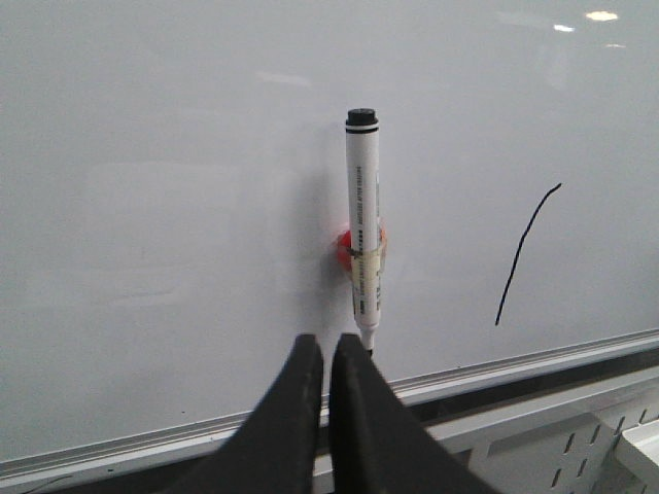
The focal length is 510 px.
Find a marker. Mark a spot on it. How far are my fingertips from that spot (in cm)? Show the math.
Where the fingertips would meet: pixel (328, 370), depth ≈ 11.6 cm
Marker: pixel (362, 153), depth ≈ 23.9 cm
Ahead = object depth − fingertip depth = 23.9 − 11.6 = 12.3 cm
Right of the fingertips ≈ 1.6 cm
Down from the fingertips ≈ -6.7 cm
Distance = √(ahead² + right² + down²) = √(12.3² + 1.6² + (-6.7)²) = 14.1 cm
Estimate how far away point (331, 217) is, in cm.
26.6
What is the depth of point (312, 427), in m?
0.076
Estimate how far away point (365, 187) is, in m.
0.246
